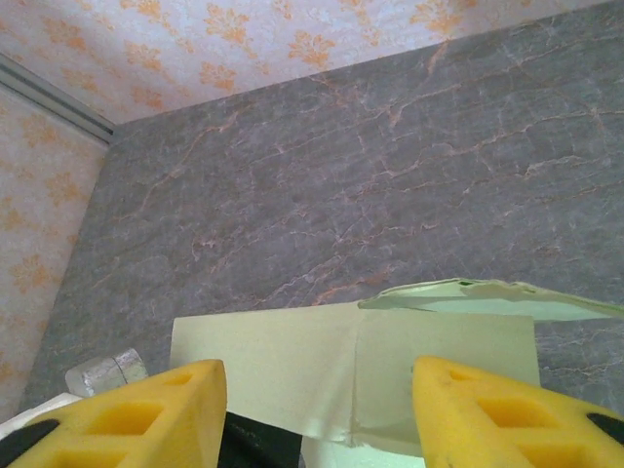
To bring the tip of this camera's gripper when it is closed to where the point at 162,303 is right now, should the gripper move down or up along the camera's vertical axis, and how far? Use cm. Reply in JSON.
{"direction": "down", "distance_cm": 5.3}

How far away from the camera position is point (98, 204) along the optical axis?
60.1 cm

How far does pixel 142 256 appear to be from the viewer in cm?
50.6

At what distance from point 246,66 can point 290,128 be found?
0.10 metres

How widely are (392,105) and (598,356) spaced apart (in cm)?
27.8

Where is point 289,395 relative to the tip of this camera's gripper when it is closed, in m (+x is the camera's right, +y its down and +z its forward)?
(-0.009, 0.018, 0.030)

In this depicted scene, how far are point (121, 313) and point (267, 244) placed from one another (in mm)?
233

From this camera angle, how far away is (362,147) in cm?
39.4

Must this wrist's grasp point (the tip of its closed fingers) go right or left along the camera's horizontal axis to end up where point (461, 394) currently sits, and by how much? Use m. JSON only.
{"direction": "right", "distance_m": 0.027}

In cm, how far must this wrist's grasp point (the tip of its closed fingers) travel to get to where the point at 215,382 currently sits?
2.4

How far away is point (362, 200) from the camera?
14.69 inches

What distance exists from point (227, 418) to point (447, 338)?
0.419 ft

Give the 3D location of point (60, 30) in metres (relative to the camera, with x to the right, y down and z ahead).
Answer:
(-0.313, -0.245, 0.463)

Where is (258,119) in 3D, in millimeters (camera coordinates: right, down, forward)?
(-73, -142, 486)

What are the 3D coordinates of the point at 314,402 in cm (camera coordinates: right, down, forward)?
(0.0, 5.2, 11.5)

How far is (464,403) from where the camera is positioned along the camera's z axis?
0.07m

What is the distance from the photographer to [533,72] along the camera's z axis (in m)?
0.33

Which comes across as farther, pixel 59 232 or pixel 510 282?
pixel 59 232

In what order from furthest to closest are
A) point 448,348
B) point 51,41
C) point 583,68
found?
1. point 51,41
2. point 583,68
3. point 448,348

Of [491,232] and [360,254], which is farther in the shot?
[360,254]

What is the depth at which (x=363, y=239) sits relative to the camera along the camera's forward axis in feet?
1.18

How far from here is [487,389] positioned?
7.3 centimetres

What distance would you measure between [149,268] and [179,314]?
91 millimetres

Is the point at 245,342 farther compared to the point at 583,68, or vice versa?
the point at 583,68

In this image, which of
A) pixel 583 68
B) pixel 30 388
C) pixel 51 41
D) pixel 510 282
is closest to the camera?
pixel 510 282

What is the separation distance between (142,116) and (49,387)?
42.2 cm

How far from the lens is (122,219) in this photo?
0.56 meters
